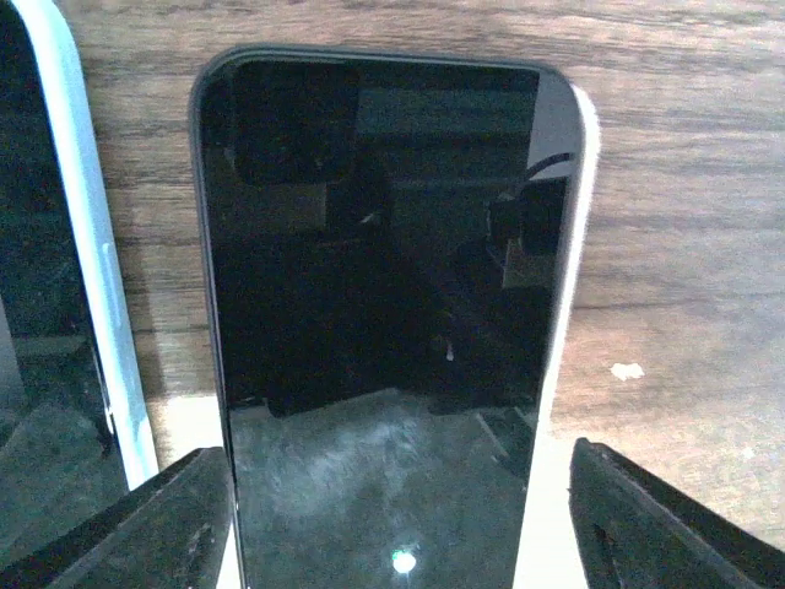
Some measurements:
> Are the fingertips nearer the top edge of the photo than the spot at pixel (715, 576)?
yes
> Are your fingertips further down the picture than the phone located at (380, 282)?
yes
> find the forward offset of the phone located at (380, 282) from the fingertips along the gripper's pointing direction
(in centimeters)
1.5
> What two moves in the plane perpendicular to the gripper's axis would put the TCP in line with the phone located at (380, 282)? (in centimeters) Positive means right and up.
[-0.4, 3.5]
